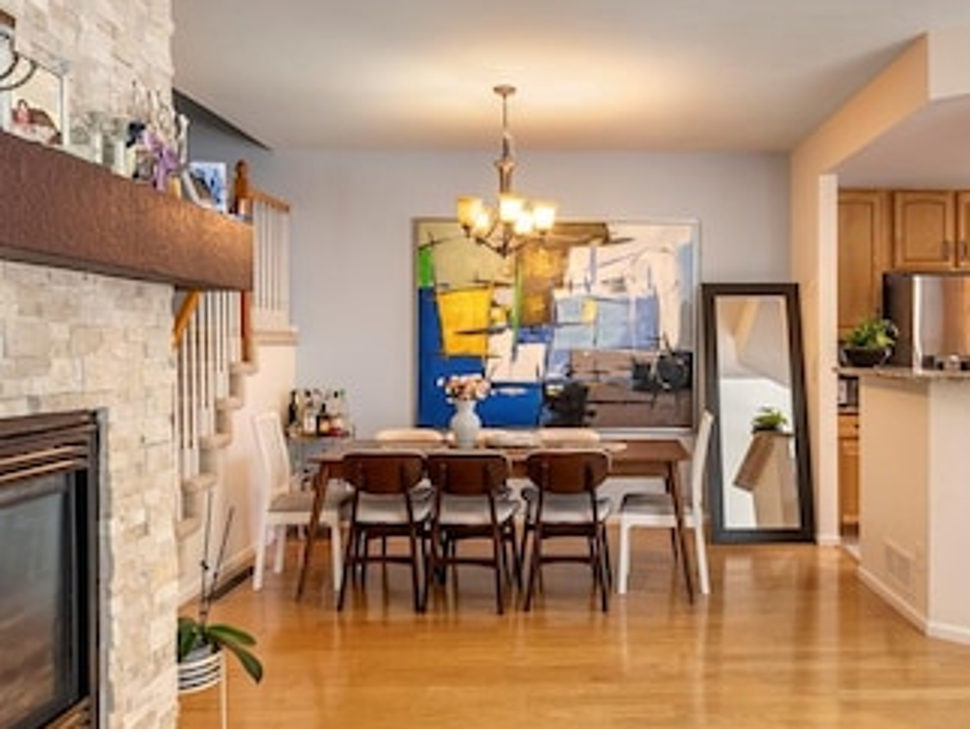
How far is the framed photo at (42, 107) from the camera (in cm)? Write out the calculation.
Edge pixels: (38, 62), (38, 142)
Real size ≈ 15.1 cm
Size in the image = 142 - 62 = 80 px
Focal length ≈ 950 px
Depth = focal length × real size / size in the image = 950 × 15.1 / 80 = 179.3 cm
